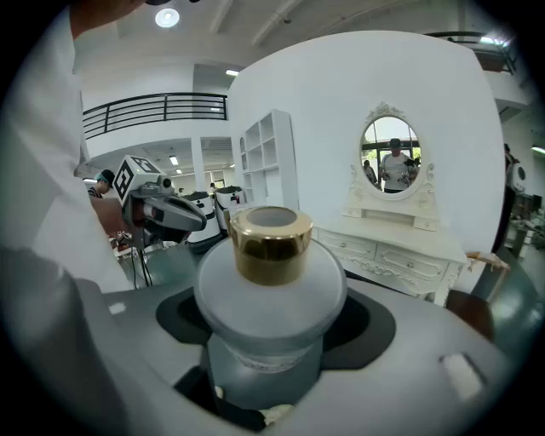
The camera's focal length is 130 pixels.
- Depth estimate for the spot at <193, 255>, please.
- The spot at <193, 255> sits about 225.8 centimetres away.
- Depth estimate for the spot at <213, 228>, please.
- The spot at <213, 228> sits about 245.8 centimetres away.
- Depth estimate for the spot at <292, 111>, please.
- The spot at <292, 111> sits about 130.4 centimetres away.
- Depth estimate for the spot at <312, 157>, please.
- The spot at <312, 157> sits about 130.2 centimetres away.
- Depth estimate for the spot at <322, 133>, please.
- The spot at <322, 133> sits about 110.6 centimetres away.
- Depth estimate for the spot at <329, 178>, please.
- The spot at <329, 178> sits about 121.0 centimetres away.
